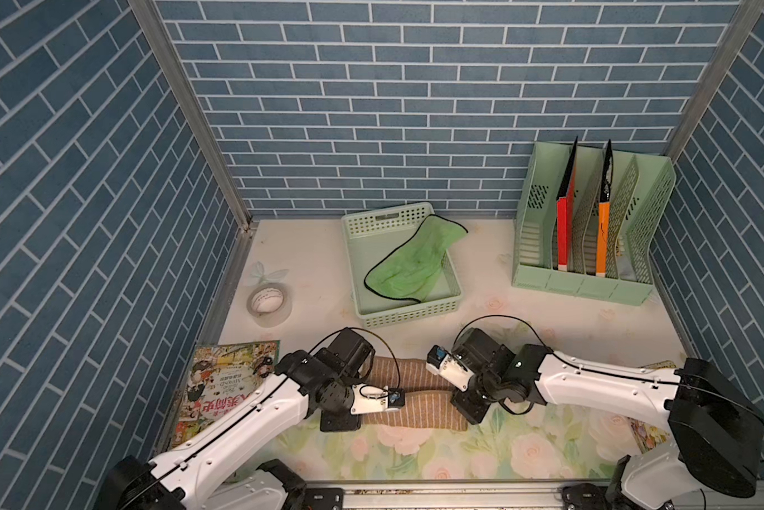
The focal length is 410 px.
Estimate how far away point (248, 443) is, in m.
0.48
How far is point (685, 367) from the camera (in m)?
0.48
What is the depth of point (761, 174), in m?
0.81
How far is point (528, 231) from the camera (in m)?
1.20
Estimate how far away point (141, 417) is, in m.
0.82
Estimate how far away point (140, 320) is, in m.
0.81
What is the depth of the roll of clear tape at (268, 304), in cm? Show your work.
Real size ≈ 11.6 cm
Edge pixels: (246, 304), (291, 304)
Size in the image = 291 − 246 = 45 px
Depth = focal length × real size / size in the image = 410 × 11.6 / 45 = 105.7 cm
